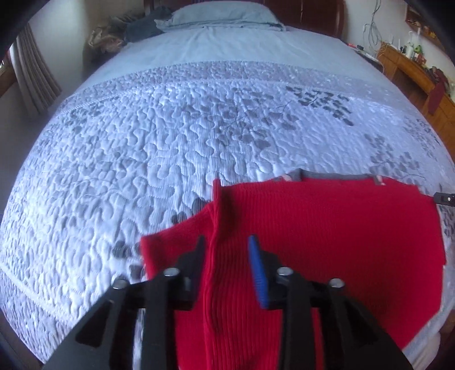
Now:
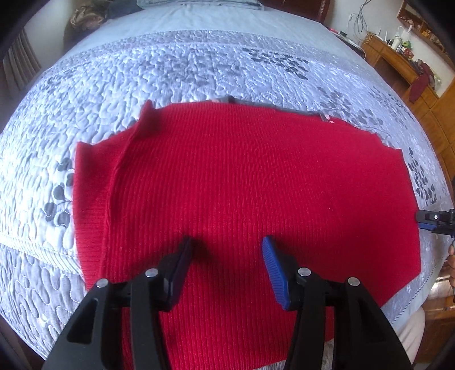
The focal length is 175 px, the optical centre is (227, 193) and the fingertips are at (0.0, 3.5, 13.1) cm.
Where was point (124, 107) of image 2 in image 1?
[179, 176]
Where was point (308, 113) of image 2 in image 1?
[364, 177]
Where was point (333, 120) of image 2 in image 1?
[384, 181]
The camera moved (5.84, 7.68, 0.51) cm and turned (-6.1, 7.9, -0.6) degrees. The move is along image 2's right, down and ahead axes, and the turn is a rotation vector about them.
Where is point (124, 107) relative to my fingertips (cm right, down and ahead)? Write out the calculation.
In image 1: (179, 176)
Lens distortion: too large to triangulate
Depth by eye ≈ 19.5 cm
Right of the camera ≈ -14.6 cm
Down from the camera ≈ -12.2 cm
Offset = (right, down, depth) − fingertips = (-14.6, -12.2, 19.5) − (0.0, 3.5, 13.1) = (-14.6, -15.7, 6.4) cm
Between the fingers? no
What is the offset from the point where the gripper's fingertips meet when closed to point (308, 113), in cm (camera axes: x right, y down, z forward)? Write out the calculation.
In image 1: (364, 177)
Lens distortion: too large to triangulate
Depth by eye ≈ 23.5 cm
Right of the camera ≈ 12.9 cm
Down from the camera ≈ -12.7 cm
Offset = (right, down, depth) − fingertips = (12.9, -12.7, 23.5) − (0.0, 3.5, 13.1) = (12.9, -16.2, 10.4) cm
Between the fingers? no
